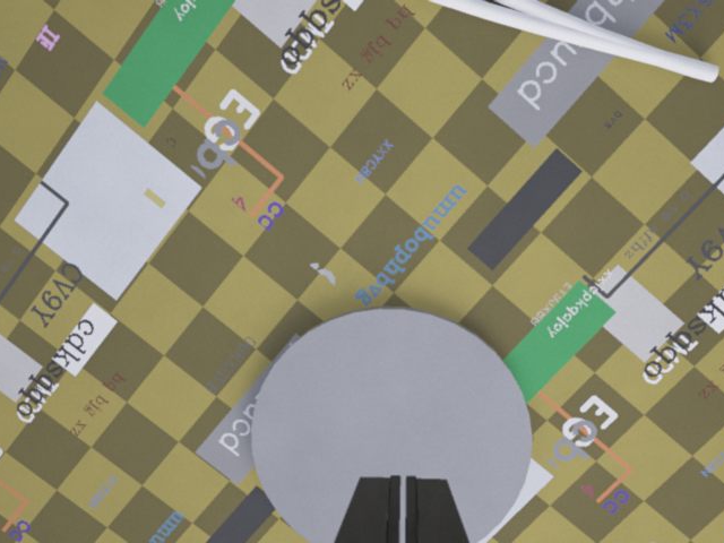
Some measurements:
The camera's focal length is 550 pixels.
Operator: What's the camera depth reading for the coaster at 389,419? (in centimeters)
Robot: approximately 19.0 centimetres
Operator: How much distance lies between the spot at 401,70 and the coaster at 389,419, point to point? (in centimeters)
Robot: approximately 11.6 centimetres
Operator: I want to know how far the spot at 593,26 is from the camera. (in centimeters)
Robot: approximately 16.0 centimetres
Operator: Guess how far the spot at 242,384 is from the lens. (in centimeters)
Robot: approximately 19.6 centimetres
Operator: depth of the spot at 652,58
(in centimeters)
Robot: approximately 16.0 centimetres
Operator: Based on this photo, what's the distance between the spot at 652,58 and the spot at 242,384? (in centimeters)
Robot: approximately 17.0 centimetres
Operator: Guess how far the spot at 172,7 is from the lens. (in centimeters)
Robot: approximately 17.4 centimetres
